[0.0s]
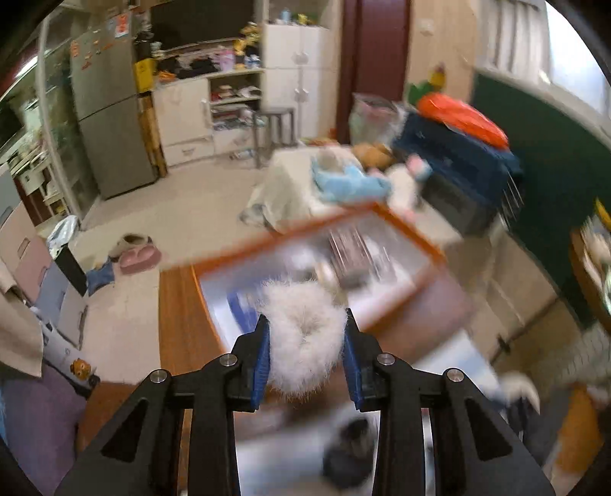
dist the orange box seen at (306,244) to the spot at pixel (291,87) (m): 1.82
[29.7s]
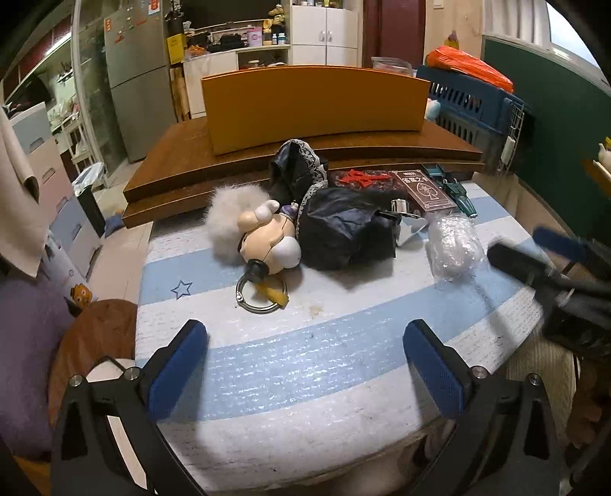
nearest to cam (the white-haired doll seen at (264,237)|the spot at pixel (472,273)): white-haired doll seen at (264,237)
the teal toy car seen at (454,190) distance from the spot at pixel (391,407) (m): 0.17
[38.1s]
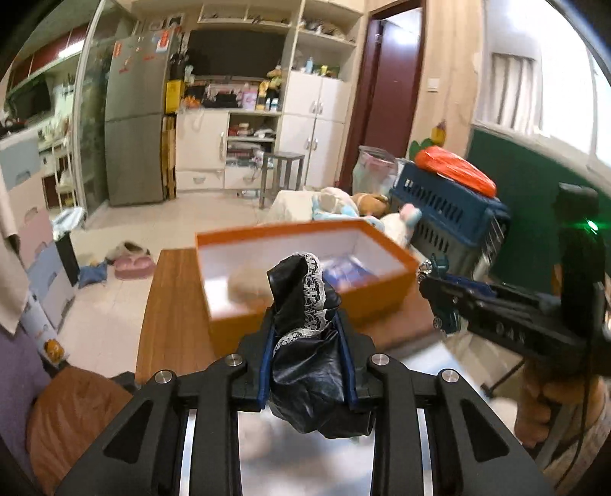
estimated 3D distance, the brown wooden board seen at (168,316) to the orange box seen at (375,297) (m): 0.23
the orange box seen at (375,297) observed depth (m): 0.24
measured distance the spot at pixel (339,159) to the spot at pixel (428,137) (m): 1.09
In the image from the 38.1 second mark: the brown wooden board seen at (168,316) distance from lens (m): 0.22
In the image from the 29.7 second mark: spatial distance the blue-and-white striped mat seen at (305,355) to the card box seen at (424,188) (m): 0.16
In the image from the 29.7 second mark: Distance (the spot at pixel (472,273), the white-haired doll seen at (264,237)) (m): 0.14
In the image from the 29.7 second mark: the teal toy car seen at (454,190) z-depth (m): 0.17
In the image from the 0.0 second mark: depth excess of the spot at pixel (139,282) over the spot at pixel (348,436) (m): 0.71
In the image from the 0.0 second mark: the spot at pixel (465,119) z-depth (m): 0.48
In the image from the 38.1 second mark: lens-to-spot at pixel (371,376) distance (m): 0.07
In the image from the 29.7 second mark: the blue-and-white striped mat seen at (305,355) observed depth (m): 0.11
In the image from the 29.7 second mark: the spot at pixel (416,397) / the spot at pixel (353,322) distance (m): 0.05
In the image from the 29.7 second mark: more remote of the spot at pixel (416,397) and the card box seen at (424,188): card box seen at (424,188)
